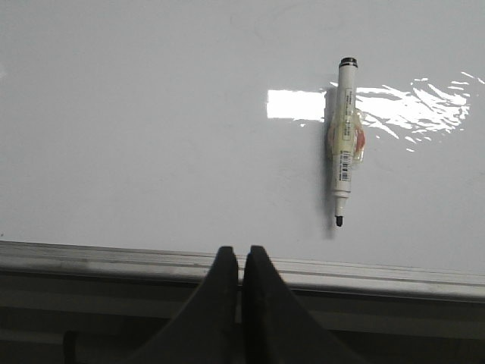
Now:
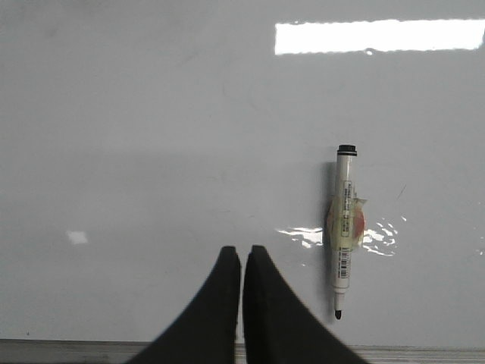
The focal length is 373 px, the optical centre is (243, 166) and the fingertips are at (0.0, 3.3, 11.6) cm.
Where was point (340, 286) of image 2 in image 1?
[341, 189]
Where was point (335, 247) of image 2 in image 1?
[336, 152]
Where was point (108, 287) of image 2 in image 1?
[96, 189]
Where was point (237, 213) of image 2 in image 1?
[238, 127]
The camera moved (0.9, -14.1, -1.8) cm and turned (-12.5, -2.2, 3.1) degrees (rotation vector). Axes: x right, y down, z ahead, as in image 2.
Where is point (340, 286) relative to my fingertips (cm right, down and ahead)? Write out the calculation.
Same point in image 1: (341, 189)
Lens distortion: small
Without the rotation = (341, 189) rotated by (12.5, 2.2, -3.1) degrees = (357, 101)
Shift in y = 101 − 286 = -185 px
Pixels from centre = 101 − 166 = -65 px
Depth = (focal length × move down − pixels from centre × move ahead) ÷ shift = (373 × (-14.1) − (-65) × (-1.8)) ÷ (-185) = (-5259.3 − 117) ÷ (-185) = -5376.3 ÷ (-185) = 29.1 cm
Right of the camera ≈ 7.6 cm
Down from the camera ≈ 9.2 cm
Offset = (right, down, depth) − fingertips = (7.6, 9.2, 29.1) − (0.0, 3.3, 11.6) = (7.6, 5.9, 17.5) cm
Between the fingers? no
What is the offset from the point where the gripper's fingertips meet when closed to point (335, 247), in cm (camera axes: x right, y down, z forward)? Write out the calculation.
Same point in image 1: (336, 152)
Lens distortion: small
Without the rotation = (336, 152) rotated by (12.5, 2.2, -3.1) degrees = (352, 62)
Shift in y = 62 − 247 = -185 px
Pixels from centre = 62 − 166 = -104 px
Depth = (focal length × move down − pixels from centre × move ahead) ÷ shift = (373 × (-14.1) − (-104) × (-1.8)) ÷ (-185) = (-5259.3 − 187.2) ÷ (-185) = -5446.5 ÷ (-185) = 29.4 cm
Right of the camera = (x − centre x) × depth ÷ focal length = (335 − 243) × 29.4 ÷ 373 = 7.3 cm
Down from the camera = (y − centre y) × depth ÷ focal length = (247 − 166) × 29.4 ÷ 373 = 6.4 cm
Offset = (right, down, depth) − fingertips = (7.3, 6.4, 29.4) − (0.0, 3.3, 11.6) = (7.3, 3.1, 17.8) cm
Between the fingers? no
